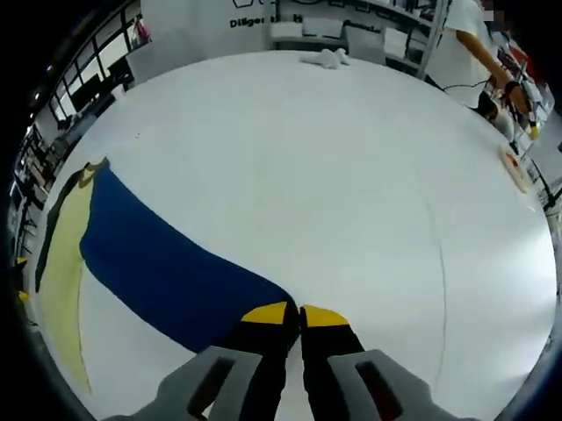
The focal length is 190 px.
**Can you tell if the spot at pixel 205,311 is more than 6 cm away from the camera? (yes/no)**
Yes.

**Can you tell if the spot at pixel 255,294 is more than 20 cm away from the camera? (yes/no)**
No.

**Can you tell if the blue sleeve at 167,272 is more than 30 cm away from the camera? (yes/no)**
No.

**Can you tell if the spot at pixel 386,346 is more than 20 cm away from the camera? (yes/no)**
No.

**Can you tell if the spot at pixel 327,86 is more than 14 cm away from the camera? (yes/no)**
Yes.

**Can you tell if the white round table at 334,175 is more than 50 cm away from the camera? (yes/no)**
No.

